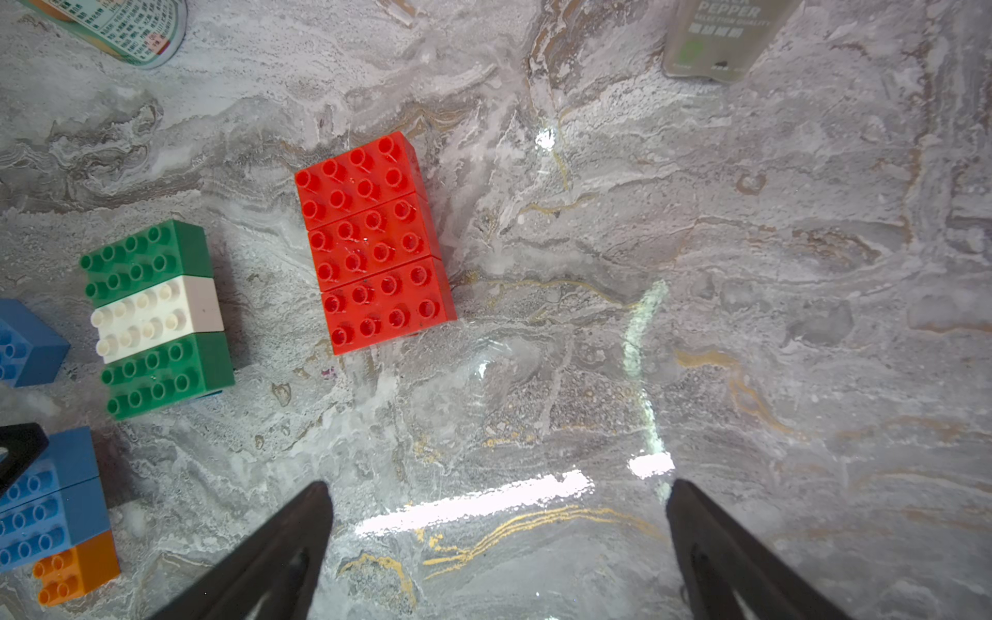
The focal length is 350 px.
Farther one, the red slab at (398,302) or the orange brick?
Answer:
It would be the orange brick.
The red slab at (398,302) width?
Answer:
Maybe 3.2 cm.
How far does the bottle at (136,29) lie from the point of view of this shot?
Answer:
Approximately 22.8 cm.
How much is the distance from the red slab at (398,302) to the orange brick at (88,564)?
Answer:
About 25.4 cm.
